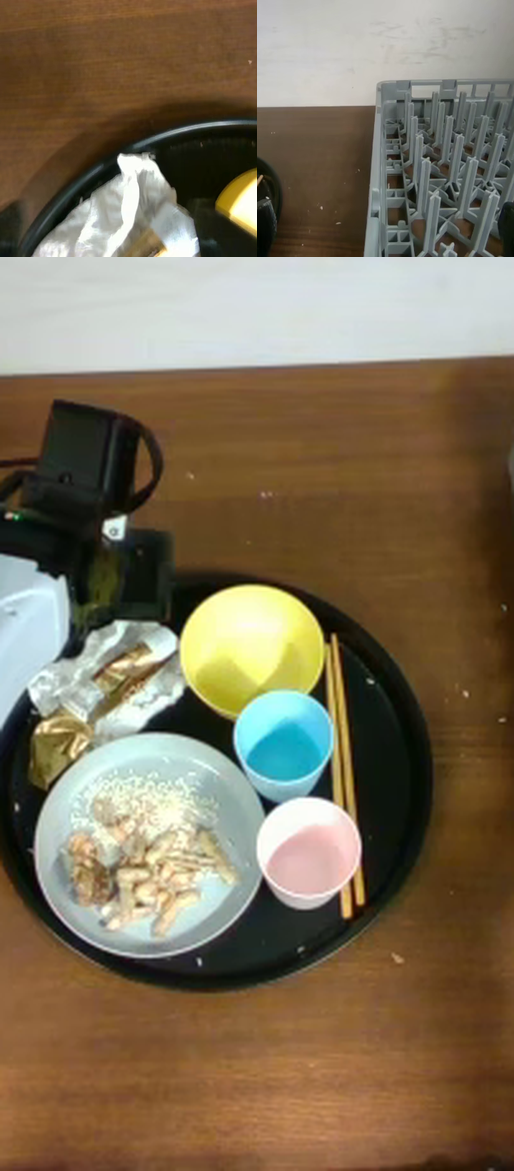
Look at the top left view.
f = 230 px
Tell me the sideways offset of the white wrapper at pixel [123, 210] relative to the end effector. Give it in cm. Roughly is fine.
1 centimetre right.
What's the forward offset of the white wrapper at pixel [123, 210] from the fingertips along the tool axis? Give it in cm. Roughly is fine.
Around 4 centimetres.
